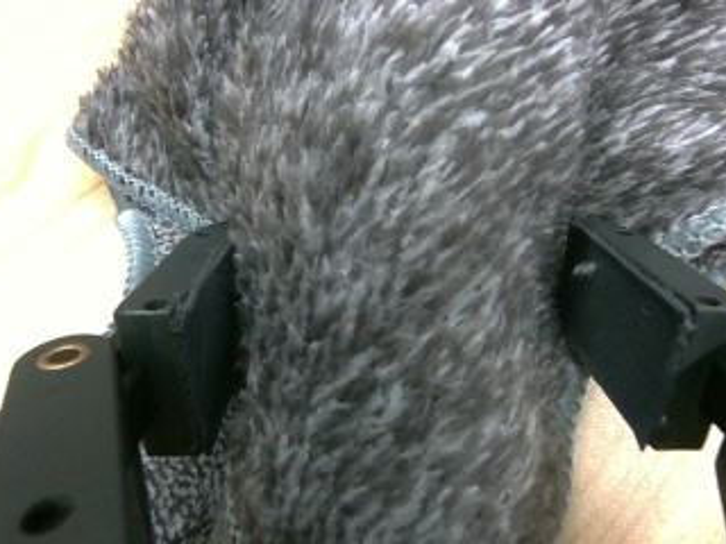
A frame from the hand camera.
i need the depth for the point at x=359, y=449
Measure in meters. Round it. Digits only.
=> 0.08
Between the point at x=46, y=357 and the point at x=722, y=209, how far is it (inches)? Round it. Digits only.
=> 5
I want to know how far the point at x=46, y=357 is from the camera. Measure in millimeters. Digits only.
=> 72
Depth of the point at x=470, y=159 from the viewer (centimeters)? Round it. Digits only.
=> 8
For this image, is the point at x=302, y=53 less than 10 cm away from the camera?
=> yes
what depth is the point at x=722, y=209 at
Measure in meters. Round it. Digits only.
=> 0.10
